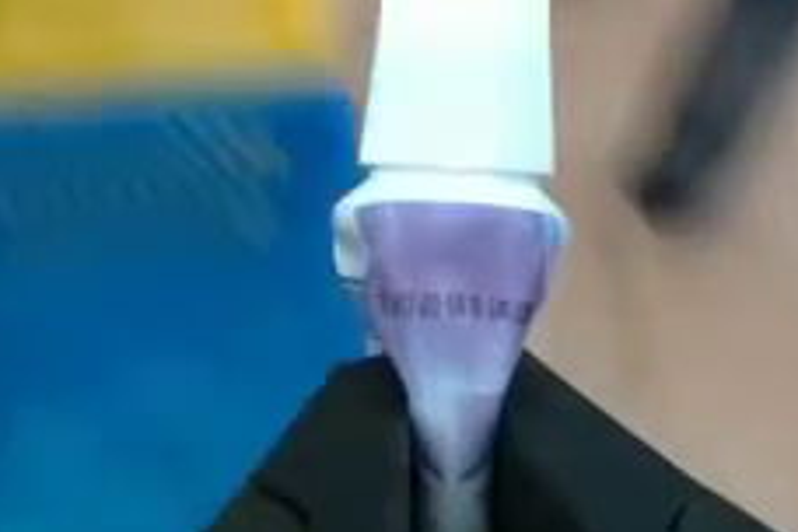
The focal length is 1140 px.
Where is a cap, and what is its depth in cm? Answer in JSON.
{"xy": [460, 47], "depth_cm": 10.1}
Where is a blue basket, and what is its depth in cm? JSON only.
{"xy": [110, 302], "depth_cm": 31.0}
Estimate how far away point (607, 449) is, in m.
0.082
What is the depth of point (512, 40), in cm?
10.2
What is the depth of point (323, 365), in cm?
30.4
